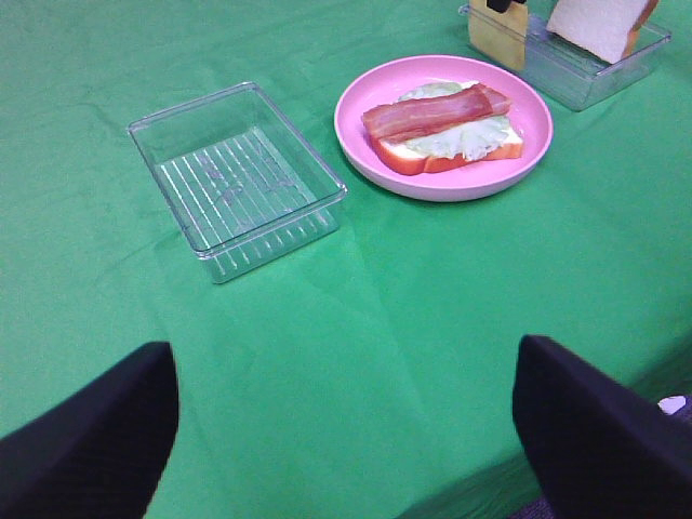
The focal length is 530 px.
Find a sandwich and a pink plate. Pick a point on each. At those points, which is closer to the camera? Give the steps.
Sandwich: pixel (448, 124), depth ≈ 51.8 cm
Pink plate: pixel (381, 85), depth ≈ 58.4 cm
Compare the depths: 51.8 < 58.4
Answer: sandwich
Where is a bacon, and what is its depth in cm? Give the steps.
Pixel: (400, 121)
Edge pixels: (366, 129), (507, 97)
Size in the image = √((507 - 366)² + (129 - 97)²) = 145 px
Physical size ≈ 14.9 cm
Depth = focal length × physical size / size in the image = 530 × 14.9 / 145 = 54.5 cm
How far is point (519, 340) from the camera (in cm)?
39.9
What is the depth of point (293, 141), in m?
0.500
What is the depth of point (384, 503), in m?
0.330
